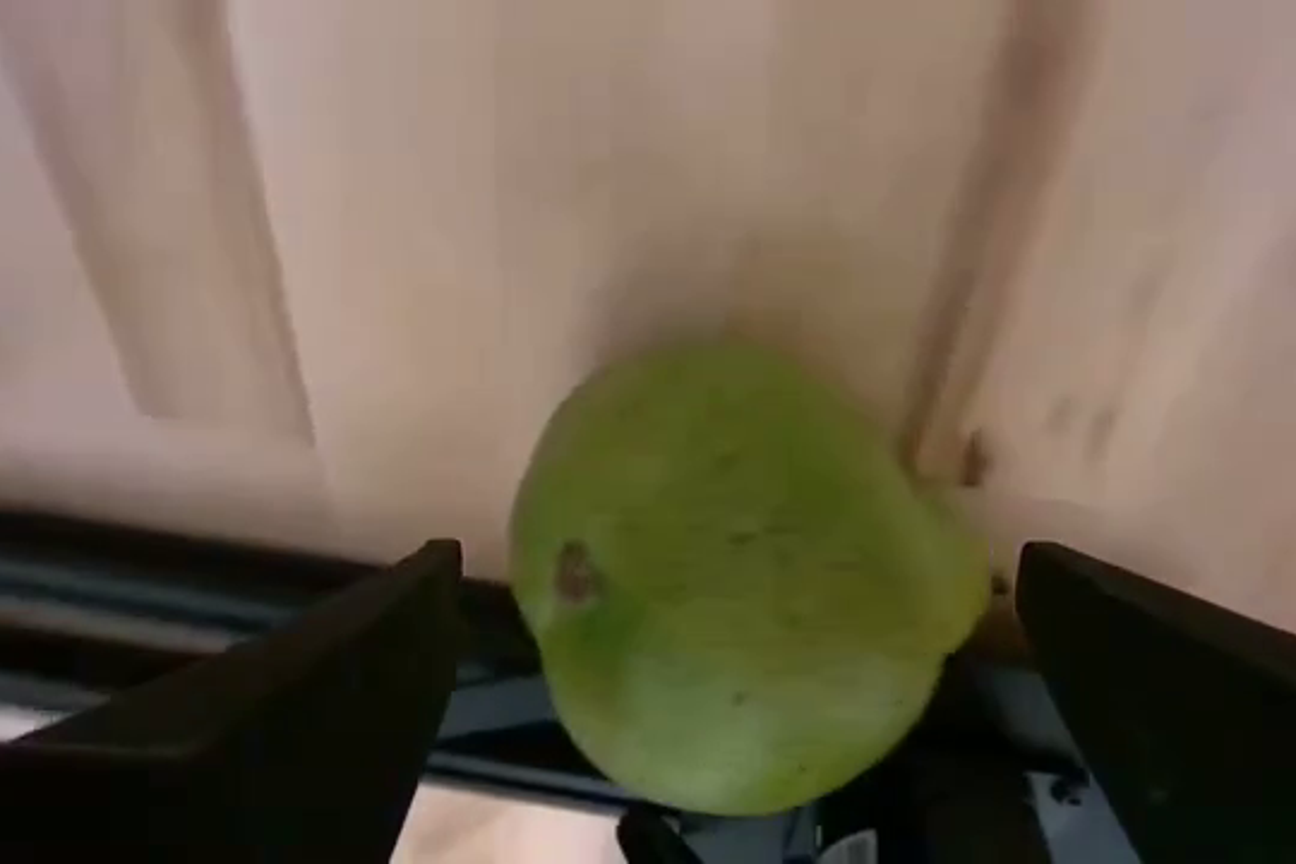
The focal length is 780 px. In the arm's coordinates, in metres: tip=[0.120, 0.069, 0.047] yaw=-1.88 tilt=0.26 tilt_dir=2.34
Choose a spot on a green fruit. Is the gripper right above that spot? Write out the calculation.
Green fruit: at (735, 577)
Going straight down, the gripper lands at: (755, 555)
Error right in the image ~ -0.004 m
Error up in the image ~ -0.002 m
Image right, in the arm's axes = (cos(yaw), sin(yaw)) = (cos(-1.88), sin(-1.88)) = (-0.304, -0.953)
Image up, in the arm's axes = (-sin(yaw), cos(yaw)) = (0.953, -0.304)
Move = error right * image right + error up * image up = -0.004 * (-0.304, -0.953) + (-0.002) * (0.953, -0.304) = (-0.001, 0.004) m
Goal = tip + move = (0.120, 0.069) + (-0.001, 0.004) = (0.119, 0.073) m
Length of the move = sqrt((-0.001)**2 + 0.004**2) = 0.004 m
Lined up (within 0.02 m)? 0.004 < 0.02, so yes
